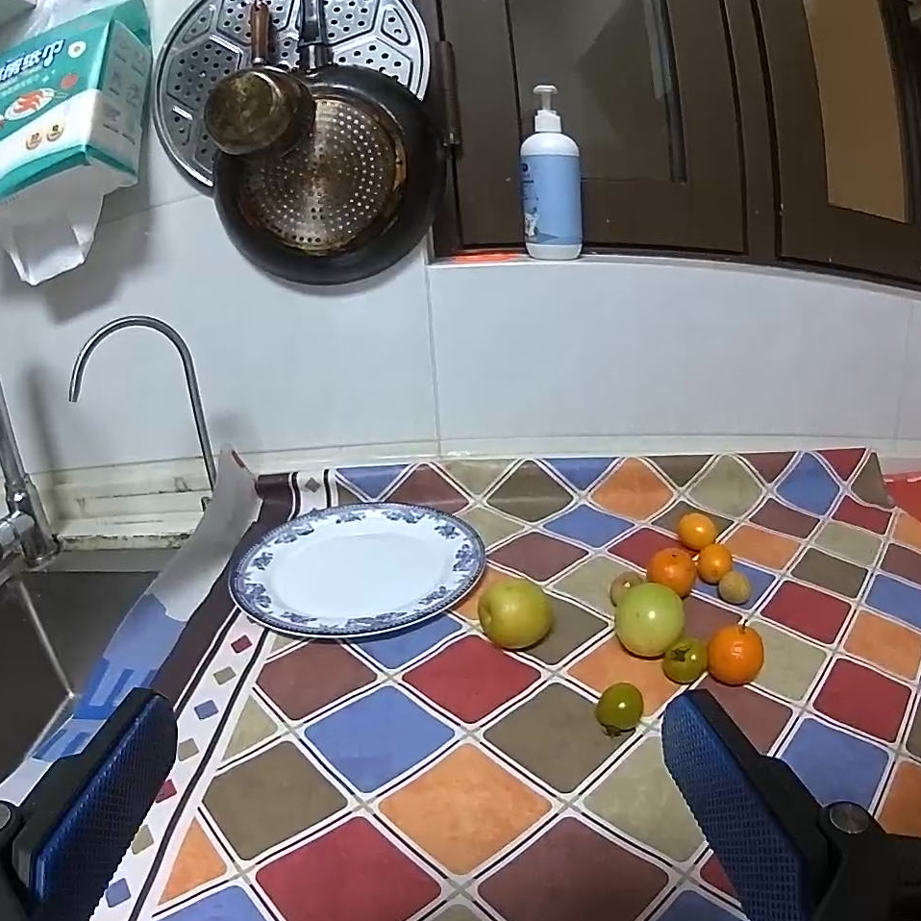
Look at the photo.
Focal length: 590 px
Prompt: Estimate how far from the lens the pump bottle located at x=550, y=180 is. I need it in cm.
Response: About 49.6 cm.

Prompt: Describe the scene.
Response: A kitchen counter covered with a colourful diamond-patterned sheet holds a plate and a scattering of green and orange fruit. A sink and taps are on the left, with pans hanging on the wall above and a bottle on the window ledge. Two gripper fingers reach in from the bottom of the view.

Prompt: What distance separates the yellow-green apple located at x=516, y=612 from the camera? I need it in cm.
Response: About 38.3 cm.

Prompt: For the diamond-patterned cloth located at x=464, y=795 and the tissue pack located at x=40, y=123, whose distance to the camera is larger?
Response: The tissue pack.

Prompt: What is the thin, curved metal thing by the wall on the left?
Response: It is a gooseneck tap.

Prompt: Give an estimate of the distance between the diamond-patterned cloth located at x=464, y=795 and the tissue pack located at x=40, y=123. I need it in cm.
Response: About 65.5 cm.

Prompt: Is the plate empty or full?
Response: Empty

